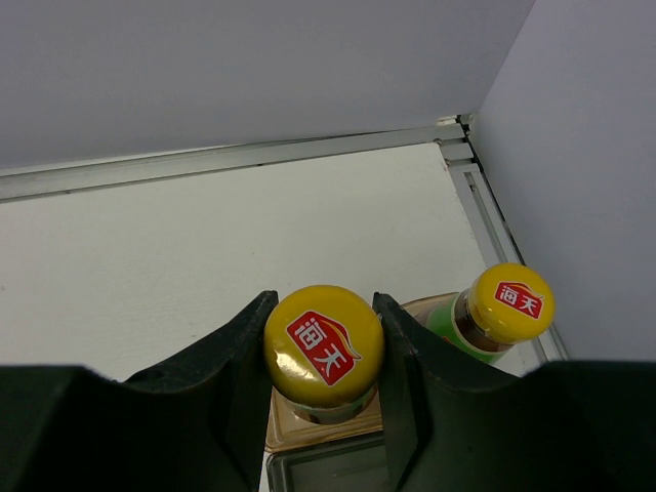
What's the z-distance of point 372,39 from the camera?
14.1 inches.
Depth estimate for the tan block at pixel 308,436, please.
9.8 inches.
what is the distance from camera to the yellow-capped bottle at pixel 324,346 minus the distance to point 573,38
-8.9 inches.
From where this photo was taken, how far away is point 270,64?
14.3 inches.
